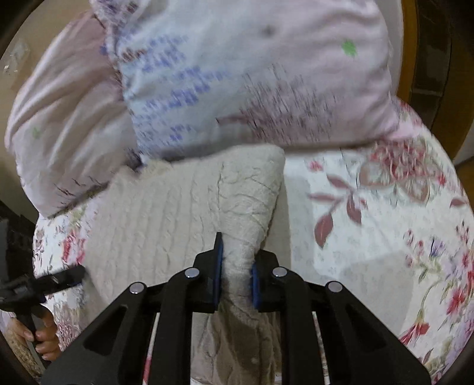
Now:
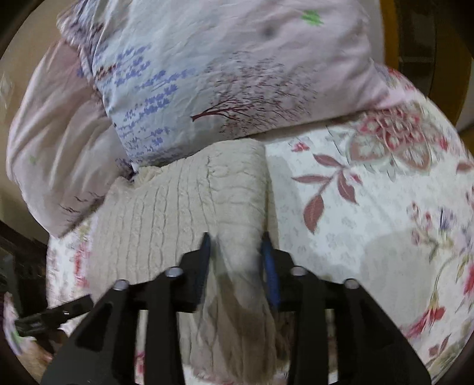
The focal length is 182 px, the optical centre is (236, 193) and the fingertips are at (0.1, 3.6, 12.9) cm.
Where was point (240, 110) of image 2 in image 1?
[267, 122]
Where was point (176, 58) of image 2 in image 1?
[213, 56]
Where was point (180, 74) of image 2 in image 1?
[215, 73]
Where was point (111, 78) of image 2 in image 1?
[137, 62]
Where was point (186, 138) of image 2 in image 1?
[208, 140]
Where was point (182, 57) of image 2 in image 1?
[220, 58]
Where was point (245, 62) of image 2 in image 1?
[281, 75]
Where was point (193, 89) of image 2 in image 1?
[225, 92]
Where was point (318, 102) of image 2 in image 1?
[338, 127]
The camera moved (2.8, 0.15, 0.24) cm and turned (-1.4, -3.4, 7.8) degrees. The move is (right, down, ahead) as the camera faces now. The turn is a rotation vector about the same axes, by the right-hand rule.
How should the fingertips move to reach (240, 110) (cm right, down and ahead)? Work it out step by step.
Match in image 1: (267, 122)
Lens distortion: small
With the camera's turn undone = (267, 122) rotated by (1.4, 3.4, -7.8) degrees = (268, 112)
Disparity in x = 268 - 240 = 28 px
Pixels from centre = 268 - 236 = 32 px
Depth = (focal length * move right - pixels from centre * move ahead) / disparity = (182 * 2.8 - 32 * 0.24) / 28 = (509.6 - 7.68) / 28 = 501.92 / 28 = 17.9 cm
Right of the camera: about 0.4 cm
Down from the camera: about -8.8 cm
Offset = (right, down, depth) - fingertips = (0.4, -8.8, 17.9) - (0.1, 3.6, 12.9) = (0.3, -12.4, 5.0) cm
Between the fingers? no
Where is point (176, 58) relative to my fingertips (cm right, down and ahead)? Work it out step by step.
Match in image 1: (213, 56)
Lens distortion: too large to triangulate
Depth by eye: about 13.8 cm
Right of the camera: about -6.0 cm
Down from the camera: about -13.6 cm
Offset = (right, down, depth) - fingertips = (-6.0, -13.6, 13.8) - (0.1, 3.6, 12.9) = (-6.1, -17.2, 0.9) cm
Between the fingers? no
